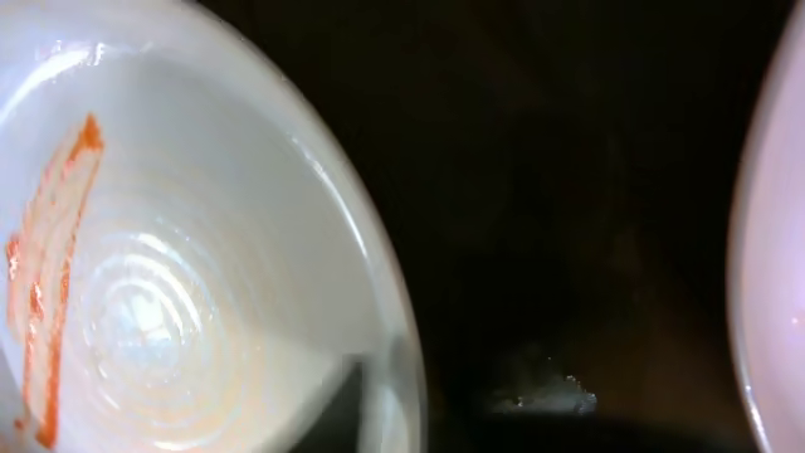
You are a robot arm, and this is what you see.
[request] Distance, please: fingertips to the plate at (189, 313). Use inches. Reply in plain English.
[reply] The fingertips are 2.7 inches from the plate at (189, 313).
